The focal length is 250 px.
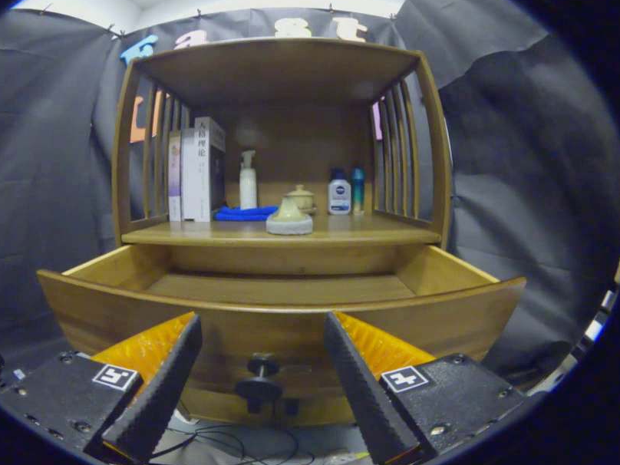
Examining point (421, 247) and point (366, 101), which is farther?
point (366, 101)

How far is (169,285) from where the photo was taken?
1.341 ft

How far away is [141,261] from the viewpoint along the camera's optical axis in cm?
35.4

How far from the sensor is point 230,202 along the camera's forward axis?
67.2 cm

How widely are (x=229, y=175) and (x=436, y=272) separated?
58.5 centimetres

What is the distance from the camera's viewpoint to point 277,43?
30.9 cm

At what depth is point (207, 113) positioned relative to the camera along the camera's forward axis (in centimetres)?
60.7

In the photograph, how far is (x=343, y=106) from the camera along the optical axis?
635 millimetres

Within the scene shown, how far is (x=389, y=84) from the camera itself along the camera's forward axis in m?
0.458

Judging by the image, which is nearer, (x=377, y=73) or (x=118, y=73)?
(x=377, y=73)

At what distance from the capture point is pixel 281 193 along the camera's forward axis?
0.683 meters

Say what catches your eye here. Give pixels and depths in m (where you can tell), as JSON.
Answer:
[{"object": "folded blue cloth", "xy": [243, 212], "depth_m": 0.540}, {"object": "white pump bottle", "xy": [248, 180], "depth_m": 0.620}, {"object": "countertop stand upright books", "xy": [197, 169], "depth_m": 0.487}, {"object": "small ceramic pot", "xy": [299, 199]}]

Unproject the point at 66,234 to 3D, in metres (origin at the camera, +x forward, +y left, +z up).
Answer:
(0.646, 1.000, -0.031)

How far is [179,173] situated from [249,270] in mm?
298

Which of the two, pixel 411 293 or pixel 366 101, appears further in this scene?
pixel 366 101

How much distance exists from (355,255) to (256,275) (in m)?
0.212

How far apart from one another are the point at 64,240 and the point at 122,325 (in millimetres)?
971

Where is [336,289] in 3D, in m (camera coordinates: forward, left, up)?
(0.447, -0.051, -0.121)
